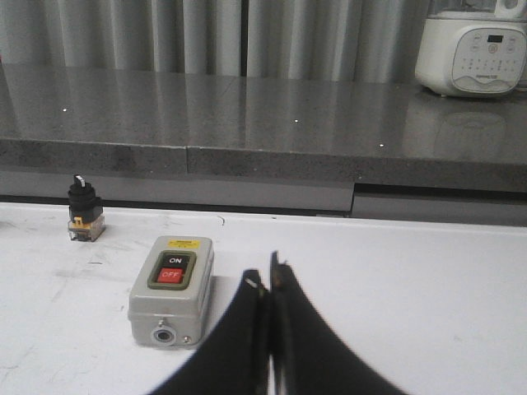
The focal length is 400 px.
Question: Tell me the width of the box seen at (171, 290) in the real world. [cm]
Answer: 6.6 cm wide.

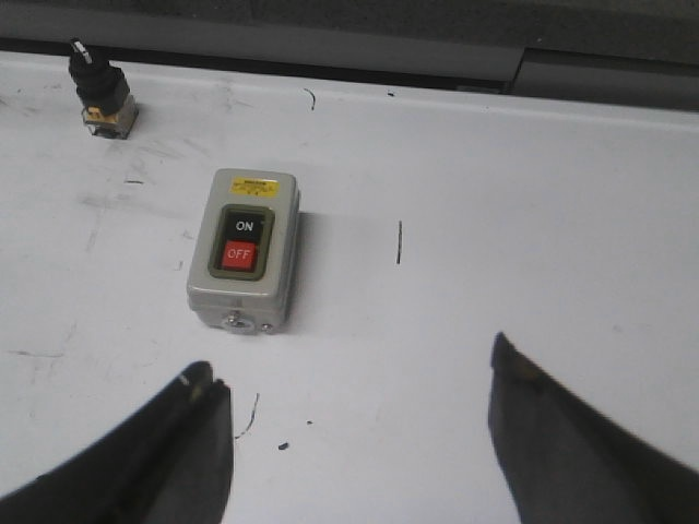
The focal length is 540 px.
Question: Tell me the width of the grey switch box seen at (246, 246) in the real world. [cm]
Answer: 6.1 cm wide.

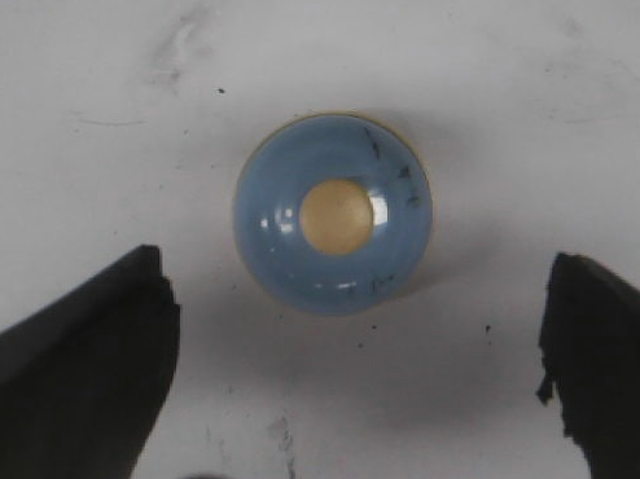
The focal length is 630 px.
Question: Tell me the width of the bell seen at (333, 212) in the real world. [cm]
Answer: 5.7 cm wide.

